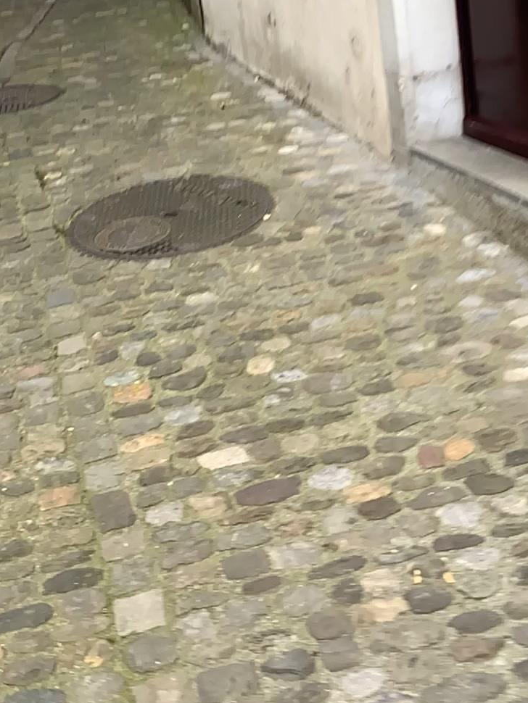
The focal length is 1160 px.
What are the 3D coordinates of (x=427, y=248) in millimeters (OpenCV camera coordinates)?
(470, -297, 3336)

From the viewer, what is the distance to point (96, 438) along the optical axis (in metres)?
2.68

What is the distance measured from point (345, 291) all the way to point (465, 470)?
2.91ft

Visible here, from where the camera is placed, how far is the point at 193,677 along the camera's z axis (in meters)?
1.99

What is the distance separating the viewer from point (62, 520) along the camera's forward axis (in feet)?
7.94

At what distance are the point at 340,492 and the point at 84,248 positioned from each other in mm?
1604

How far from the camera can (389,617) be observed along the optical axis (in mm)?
2047

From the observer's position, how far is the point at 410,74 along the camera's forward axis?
3855 mm

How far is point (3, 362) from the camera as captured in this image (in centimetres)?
306

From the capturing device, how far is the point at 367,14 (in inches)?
155

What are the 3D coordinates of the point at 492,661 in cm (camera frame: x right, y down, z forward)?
(36, 49, 193)

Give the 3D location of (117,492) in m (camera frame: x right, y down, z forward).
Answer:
(-0.31, 0.29, 2.48)

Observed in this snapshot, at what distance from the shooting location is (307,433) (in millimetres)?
2583

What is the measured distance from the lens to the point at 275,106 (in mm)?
4858
